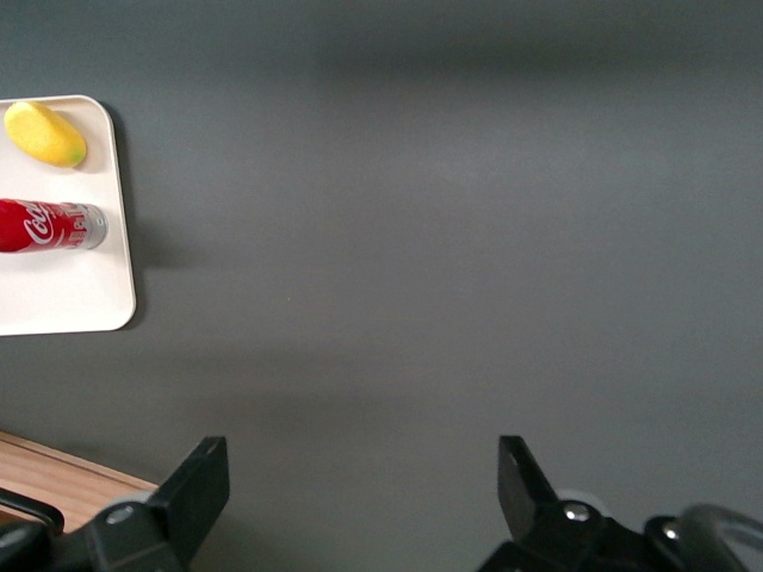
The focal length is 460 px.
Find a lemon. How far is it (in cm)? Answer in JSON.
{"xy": [36, 128], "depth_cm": 47.5}
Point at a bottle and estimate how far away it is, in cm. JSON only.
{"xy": [32, 225], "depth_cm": 41.7}
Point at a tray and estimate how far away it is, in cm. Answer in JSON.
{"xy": [54, 291], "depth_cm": 54.5}
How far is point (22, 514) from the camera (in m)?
0.448
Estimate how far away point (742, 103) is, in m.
0.491
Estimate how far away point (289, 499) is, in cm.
56.8
